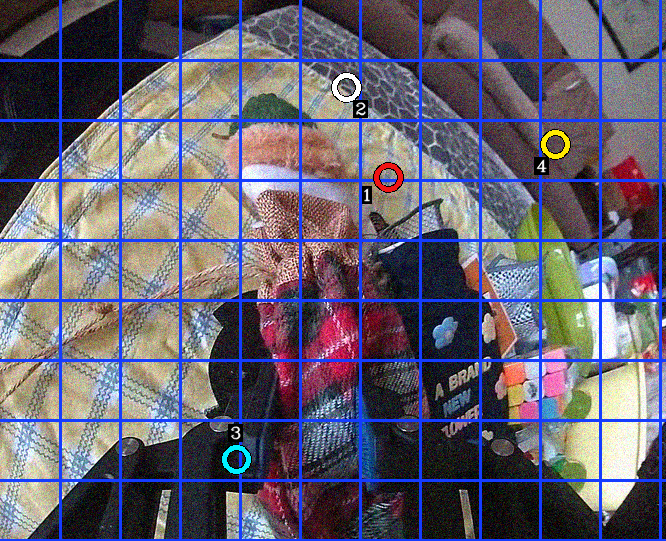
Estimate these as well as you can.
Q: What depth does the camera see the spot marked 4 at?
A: 1.252 meters.
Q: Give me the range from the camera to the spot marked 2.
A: 0.311 meters.
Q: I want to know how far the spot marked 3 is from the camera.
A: 0.066 meters.
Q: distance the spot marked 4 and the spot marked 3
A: 1.827 meters.
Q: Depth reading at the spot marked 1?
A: 0.273 meters.
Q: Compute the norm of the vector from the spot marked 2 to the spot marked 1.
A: 0.131 meters.
